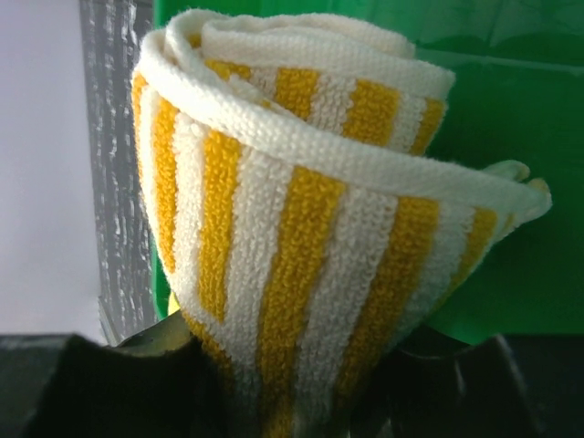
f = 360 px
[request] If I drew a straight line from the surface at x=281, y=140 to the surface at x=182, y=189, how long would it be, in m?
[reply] 0.021
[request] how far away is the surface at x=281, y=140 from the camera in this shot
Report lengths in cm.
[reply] 5.4
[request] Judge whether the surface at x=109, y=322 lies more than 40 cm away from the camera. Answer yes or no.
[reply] Yes.
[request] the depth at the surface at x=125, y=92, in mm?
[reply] 483
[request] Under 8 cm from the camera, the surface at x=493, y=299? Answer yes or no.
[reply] No.
